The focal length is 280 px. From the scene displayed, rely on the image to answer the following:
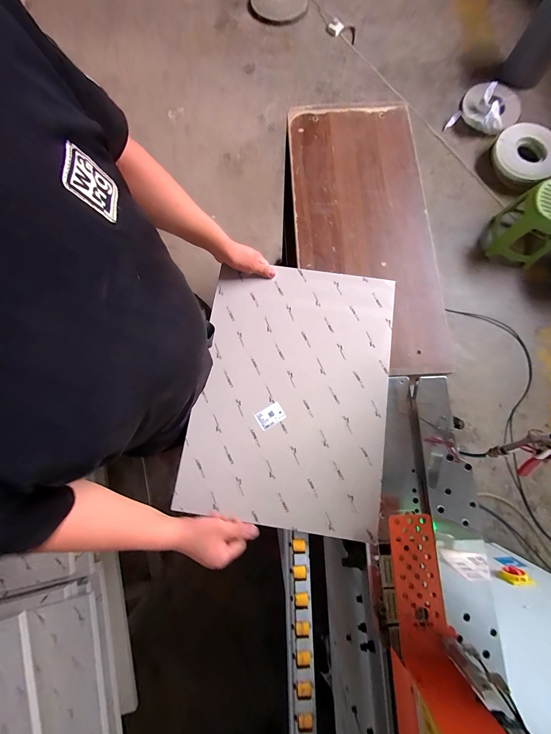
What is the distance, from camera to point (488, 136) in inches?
71.20

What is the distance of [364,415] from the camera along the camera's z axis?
61.5 centimetres

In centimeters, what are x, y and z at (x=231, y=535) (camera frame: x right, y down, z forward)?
(-7.8, 29.7, 49.1)

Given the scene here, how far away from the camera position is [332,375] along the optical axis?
2.077ft

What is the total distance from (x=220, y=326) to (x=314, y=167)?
53.7cm

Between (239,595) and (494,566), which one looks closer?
(494,566)

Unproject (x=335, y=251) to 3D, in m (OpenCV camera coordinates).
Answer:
(0.159, -0.305, 0.732)

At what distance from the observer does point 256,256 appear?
0.67m

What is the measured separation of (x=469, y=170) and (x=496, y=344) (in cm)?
118.3

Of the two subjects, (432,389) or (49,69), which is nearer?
(49,69)

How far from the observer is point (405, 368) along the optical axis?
2.163 ft

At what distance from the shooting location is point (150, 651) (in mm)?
1383

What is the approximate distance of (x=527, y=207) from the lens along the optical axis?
157.3cm

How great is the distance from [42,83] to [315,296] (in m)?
0.54

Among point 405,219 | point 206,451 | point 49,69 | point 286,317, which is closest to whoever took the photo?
point 49,69

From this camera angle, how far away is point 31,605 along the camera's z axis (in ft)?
2.25

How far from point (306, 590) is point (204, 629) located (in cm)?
120.1

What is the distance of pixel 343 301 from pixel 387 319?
0.11m

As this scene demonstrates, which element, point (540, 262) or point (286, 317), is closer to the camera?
point (286, 317)

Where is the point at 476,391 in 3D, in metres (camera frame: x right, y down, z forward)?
(1.158, 0.144, 1.603)

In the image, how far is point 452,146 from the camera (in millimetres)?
1905

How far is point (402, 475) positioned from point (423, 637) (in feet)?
0.90

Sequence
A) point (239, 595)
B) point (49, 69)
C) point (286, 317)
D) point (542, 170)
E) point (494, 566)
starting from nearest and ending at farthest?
point (49, 69) → point (286, 317) → point (494, 566) → point (239, 595) → point (542, 170)
